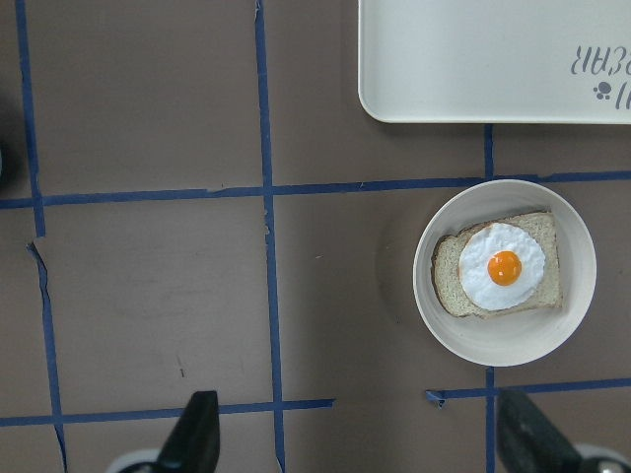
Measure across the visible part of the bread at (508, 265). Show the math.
Physical size ~ 13.6 cm
Opposite edges: (432, 278), (557, 257)
Size in the image = sqrt((557 - 432)**2 + (278 - 257)**2) = 127 px
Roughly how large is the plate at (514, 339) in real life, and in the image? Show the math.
Physical size ~ 20.0 cm
Opposite edges: (504, 179), (504, 366)
Size in the image = 366 - 179 = 187 px
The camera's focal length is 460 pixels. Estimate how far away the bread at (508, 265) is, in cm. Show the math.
Depth = focal length * physical size / size in the image = 460 * 13.6 / 127 = 49.3 cm
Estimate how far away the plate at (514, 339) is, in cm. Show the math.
Depth = focal length * physical size / size in the image = 460 * 20.0 / 187 = 49.2 cm
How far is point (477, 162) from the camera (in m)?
0.50
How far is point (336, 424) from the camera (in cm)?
51.3
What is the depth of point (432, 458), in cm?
52.2
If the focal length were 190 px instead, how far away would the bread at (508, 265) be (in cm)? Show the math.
Depth = focal length * physical size / size in the image = 190 * 13.6 / 127 = 20.3 cm
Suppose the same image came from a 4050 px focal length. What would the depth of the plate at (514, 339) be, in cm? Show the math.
Depth = focal length * physical size / size in the image = 4050 * 20.0 / 187 = 433.2 cm
